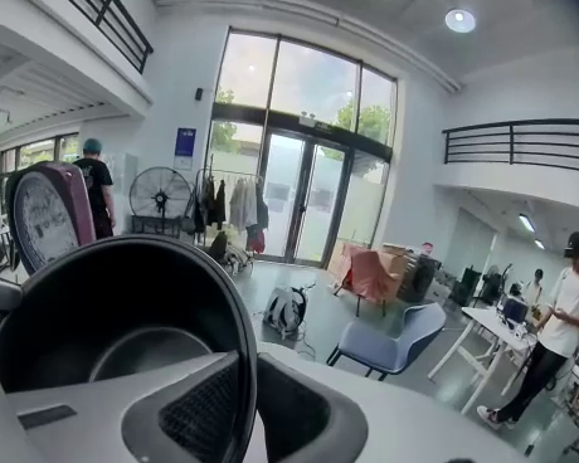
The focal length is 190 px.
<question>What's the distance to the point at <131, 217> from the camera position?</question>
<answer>90 inches</answer>
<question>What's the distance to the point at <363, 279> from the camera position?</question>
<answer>90 inches</answer>
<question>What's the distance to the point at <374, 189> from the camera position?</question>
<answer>153 inches</answer>
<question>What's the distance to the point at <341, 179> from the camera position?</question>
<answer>144 inches</answer>
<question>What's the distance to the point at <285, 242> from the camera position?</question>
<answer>143 inches</answer>
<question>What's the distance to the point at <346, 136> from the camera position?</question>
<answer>138 inches</answer>
